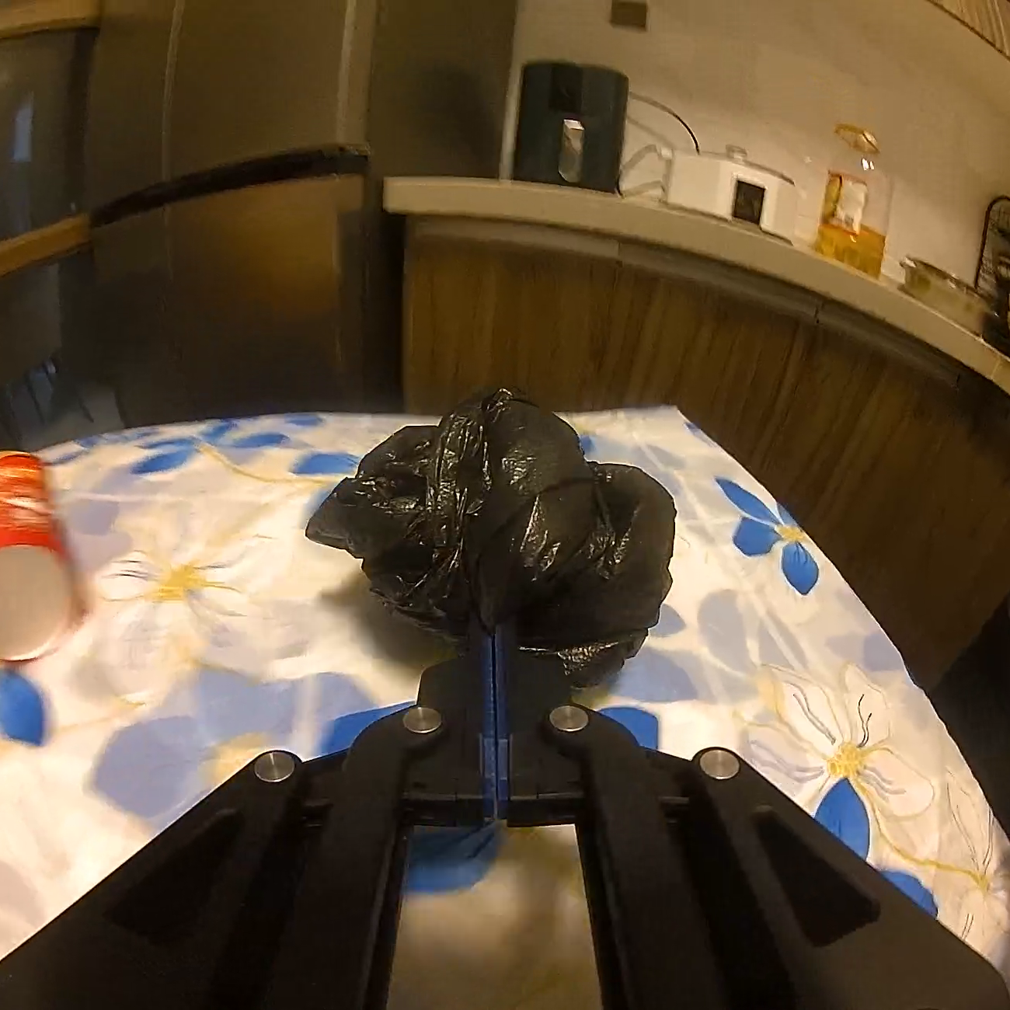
To get to the crumpled black plastic bag near (504, 506) in this view, which way must the blue-flowered cloth near (186, 700) slide, left or right?
(A) right
(B) left
(A)

In the image, does the crumpled black plastic bag near (504, 506) appear up or down from the blue-flowered cloth near (186, 700)?
(A) up
(B) down
(A)

Is the width of the crumpled black plastic bag near (504, 506) smaller than 100 millimeters?
(A) Yes
(B) No
(A)

